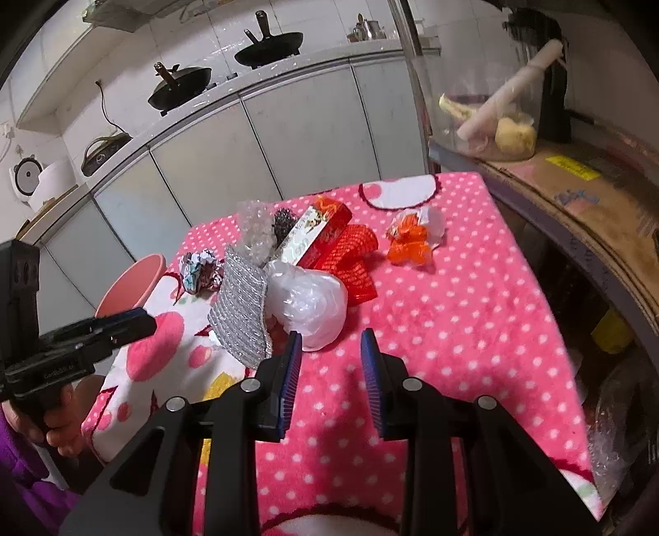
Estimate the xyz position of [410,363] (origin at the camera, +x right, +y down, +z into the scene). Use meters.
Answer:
(0.059, 0.067, 0.171)

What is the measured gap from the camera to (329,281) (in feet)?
0.61

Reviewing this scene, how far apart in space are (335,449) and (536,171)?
0.39 m

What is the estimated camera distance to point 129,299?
457 mm

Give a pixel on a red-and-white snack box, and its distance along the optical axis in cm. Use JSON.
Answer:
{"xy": [319, 233], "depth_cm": 22.2}

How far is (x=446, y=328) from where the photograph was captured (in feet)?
0.59

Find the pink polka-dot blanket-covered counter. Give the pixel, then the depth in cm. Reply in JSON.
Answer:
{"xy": [432, 313], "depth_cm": 19.6}

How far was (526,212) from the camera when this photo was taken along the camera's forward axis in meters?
0.24

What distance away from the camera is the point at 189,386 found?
20.3 cm

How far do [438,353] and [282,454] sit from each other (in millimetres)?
134

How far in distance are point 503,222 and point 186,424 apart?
1.022ft

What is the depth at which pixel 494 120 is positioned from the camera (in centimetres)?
28.6

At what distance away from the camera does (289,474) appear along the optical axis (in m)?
0.13

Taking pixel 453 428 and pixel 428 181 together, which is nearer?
pixel 453 428

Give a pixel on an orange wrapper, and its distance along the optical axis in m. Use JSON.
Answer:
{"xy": [412, 241], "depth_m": 0.224}

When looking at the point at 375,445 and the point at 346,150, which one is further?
the point at 346,150

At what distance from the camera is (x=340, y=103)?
0.74 metres

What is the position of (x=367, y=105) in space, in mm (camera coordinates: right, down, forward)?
(134, -594, 763)

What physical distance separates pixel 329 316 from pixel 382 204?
0.20 metres

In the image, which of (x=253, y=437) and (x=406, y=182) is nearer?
(x=253, y=437)

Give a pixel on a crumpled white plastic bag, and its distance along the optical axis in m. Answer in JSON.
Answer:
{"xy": [307, 303], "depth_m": 0.175}
